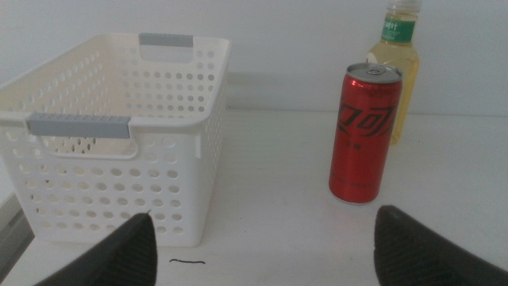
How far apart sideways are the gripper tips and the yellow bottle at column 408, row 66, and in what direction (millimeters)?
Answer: right 193 millimeters
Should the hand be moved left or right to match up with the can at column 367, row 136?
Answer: right
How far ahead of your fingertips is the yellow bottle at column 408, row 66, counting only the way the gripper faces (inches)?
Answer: 14 inches
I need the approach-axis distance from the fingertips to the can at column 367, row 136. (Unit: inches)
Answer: 9 inches
